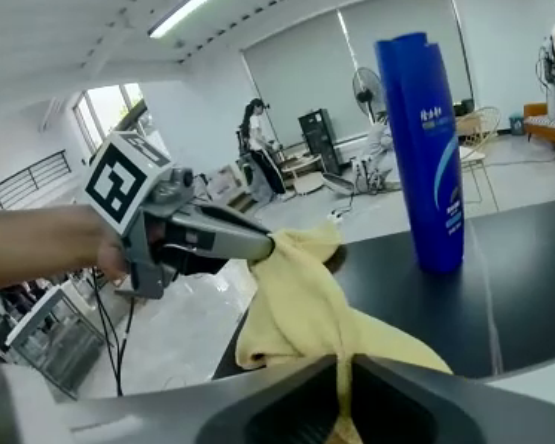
Which of the spot at (176, 116) and the spot at (360, 79) is at the greater distance from the camera? The spot at (176, 116).
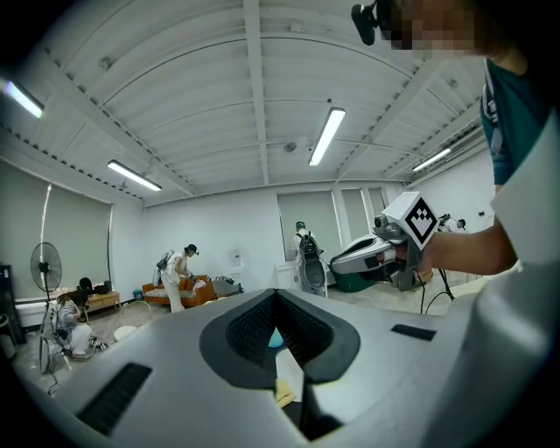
Which of the spot at (247, 248) and the spot at (223, 117) is at the greater distance from the camera? The spot at (247, 248).
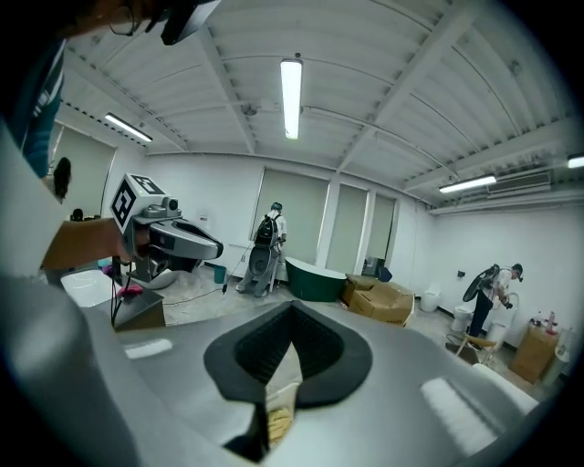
Which of the spot at (182, 314) and the spot at (381, 193) is at the greater distance from the camera? The spot at (381, 193).
